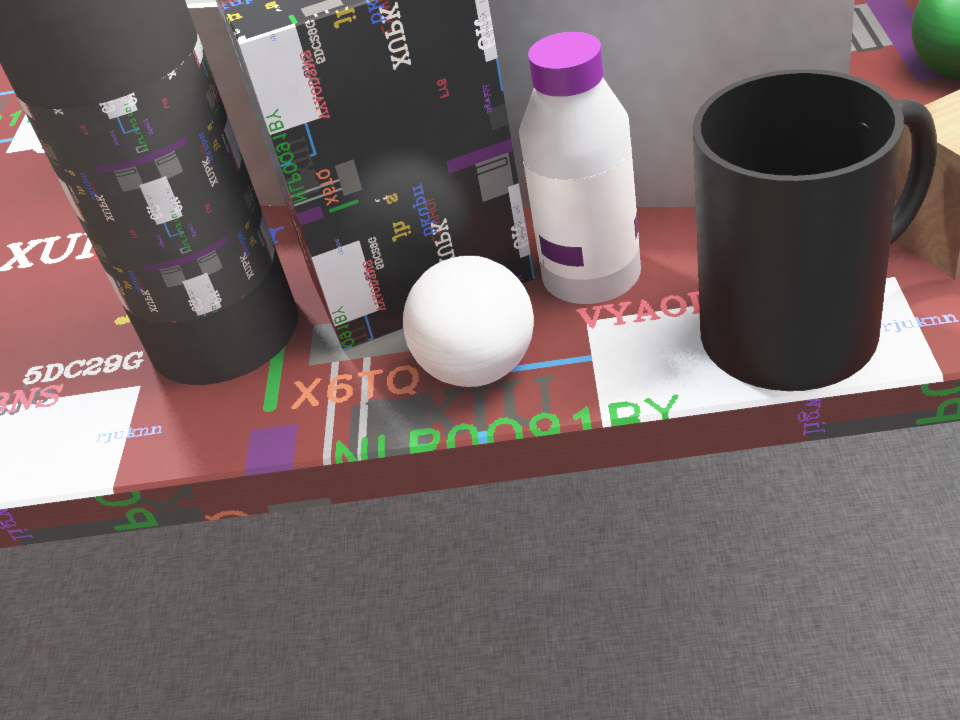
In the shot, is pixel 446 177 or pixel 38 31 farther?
pixel 446 177

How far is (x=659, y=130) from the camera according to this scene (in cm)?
53.5

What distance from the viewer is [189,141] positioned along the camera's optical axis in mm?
449

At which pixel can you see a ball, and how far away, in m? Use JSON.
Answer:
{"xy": [468, 321], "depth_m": 0.454}

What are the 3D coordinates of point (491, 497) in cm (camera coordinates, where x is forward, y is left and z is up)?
(154.0, -1.6, -19.1)

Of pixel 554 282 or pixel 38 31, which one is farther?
pixel 554 282

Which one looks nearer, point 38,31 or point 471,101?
point 38,31

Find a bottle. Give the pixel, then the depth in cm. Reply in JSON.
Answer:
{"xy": [579, 173], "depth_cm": 47.1}

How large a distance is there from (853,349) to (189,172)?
0.281 m

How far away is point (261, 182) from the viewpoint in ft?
2.018

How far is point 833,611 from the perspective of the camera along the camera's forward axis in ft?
4.350

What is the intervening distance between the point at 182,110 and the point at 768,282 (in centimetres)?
24.0

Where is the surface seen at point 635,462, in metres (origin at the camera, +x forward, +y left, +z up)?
(0.482, -0.068, -0.045)

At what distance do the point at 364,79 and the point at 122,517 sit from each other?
0.726 ft

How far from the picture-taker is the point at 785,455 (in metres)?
1.509

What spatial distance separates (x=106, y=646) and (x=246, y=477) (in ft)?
3.633

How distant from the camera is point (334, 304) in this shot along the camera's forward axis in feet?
1.659

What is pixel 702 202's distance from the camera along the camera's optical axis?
1.407 feet

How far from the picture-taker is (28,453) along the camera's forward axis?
0.509 m
